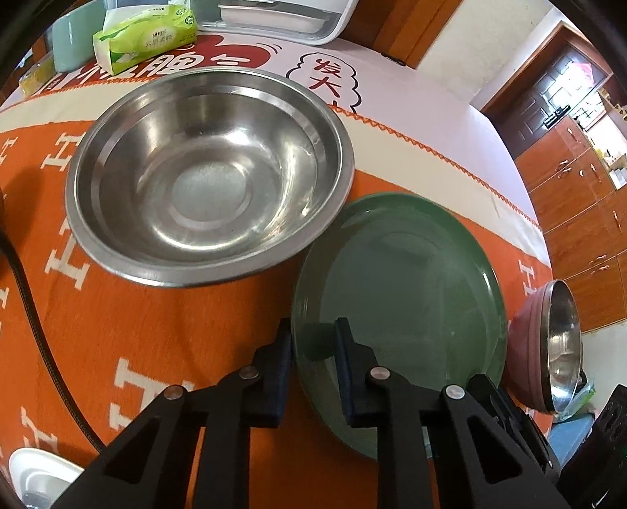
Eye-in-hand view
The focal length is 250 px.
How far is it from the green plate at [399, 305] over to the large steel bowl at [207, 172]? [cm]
15.1 centimetres.

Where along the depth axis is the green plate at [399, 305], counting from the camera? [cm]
14.3 centimetres.

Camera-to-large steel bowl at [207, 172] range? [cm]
14.8 centimetres.

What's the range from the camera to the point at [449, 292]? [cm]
15.7 centimetres.

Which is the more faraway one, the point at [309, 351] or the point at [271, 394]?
The point at [309, 351].

